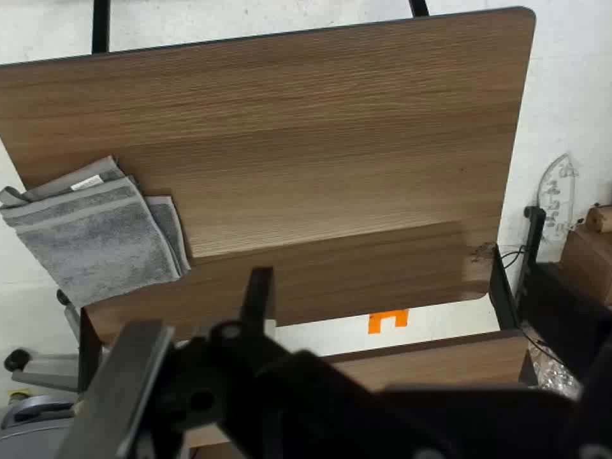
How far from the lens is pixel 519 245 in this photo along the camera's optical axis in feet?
4.538

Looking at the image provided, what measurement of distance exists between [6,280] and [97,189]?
0.931 metres

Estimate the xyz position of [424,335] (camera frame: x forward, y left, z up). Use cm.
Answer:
(151.9, -39.1, -34.7)

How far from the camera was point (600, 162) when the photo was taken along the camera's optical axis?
4.065 ft

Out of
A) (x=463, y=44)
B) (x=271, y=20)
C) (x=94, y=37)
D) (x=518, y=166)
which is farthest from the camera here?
(x=518, y=166)

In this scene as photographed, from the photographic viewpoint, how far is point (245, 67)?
1.662ft

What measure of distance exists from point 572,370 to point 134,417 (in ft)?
0.383

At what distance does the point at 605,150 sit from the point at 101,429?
1.434 meters

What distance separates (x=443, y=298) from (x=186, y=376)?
663 mm

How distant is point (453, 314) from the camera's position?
1.476 meters

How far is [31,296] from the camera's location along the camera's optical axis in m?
1.327

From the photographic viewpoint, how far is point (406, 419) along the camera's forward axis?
7.5cm

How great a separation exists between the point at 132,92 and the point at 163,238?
18.1 centimetres

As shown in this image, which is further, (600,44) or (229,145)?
(600,44)

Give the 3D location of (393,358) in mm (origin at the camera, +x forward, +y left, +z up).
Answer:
(622, -117, -173)

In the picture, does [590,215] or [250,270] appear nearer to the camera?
[250,270]

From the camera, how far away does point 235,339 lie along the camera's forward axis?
11.1 centimetres

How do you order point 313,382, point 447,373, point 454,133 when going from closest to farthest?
point 313,382 → point 454,133 → point 447,373

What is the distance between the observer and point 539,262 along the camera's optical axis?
4.686 ft

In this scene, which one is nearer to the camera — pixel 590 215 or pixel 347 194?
pixel 347 194

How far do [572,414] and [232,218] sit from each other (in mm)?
558

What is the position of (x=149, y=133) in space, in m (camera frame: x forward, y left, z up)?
(0.540, 0.177, 0.109)

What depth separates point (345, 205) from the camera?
616 mm
